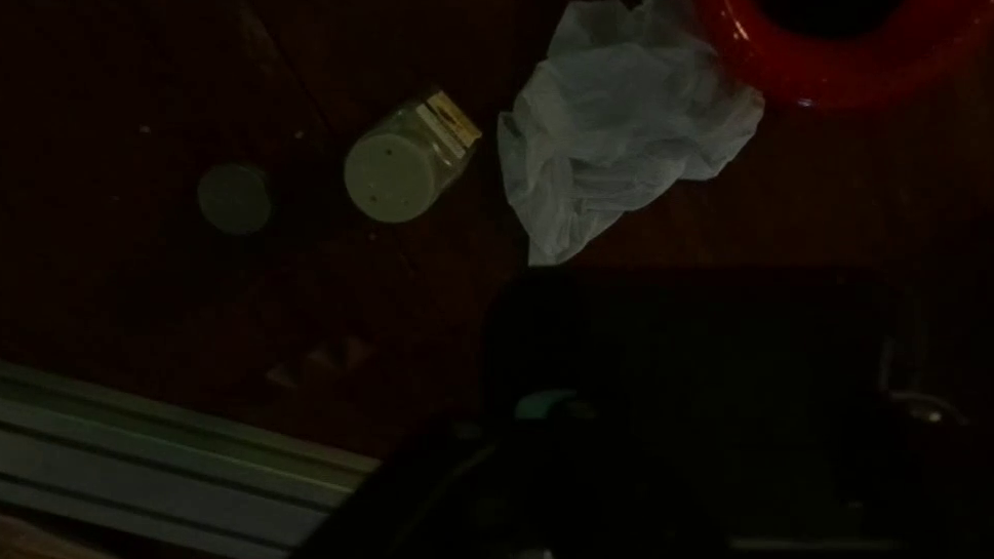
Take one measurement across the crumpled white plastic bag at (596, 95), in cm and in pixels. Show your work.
Physical size ≈ 10.8 cm
Edge pixels: (557, 26), (656, 199)
Size in pixels = √((656 − 557)² + (199 − 26)²) = 199 px
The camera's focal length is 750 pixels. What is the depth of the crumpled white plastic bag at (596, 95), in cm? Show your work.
Distance from the camera = focal length × physical size / size in pixels = 750 × 10.8 / 199 = 40.7 cm
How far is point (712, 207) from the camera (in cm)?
43.9
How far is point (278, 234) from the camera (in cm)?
45.2
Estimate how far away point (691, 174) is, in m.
0.423
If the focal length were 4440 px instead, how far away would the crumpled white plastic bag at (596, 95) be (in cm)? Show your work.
Distance from the camera = focal length × physical size / size in pixels = 4440 × 10.8 / 199 = 241.0 cm
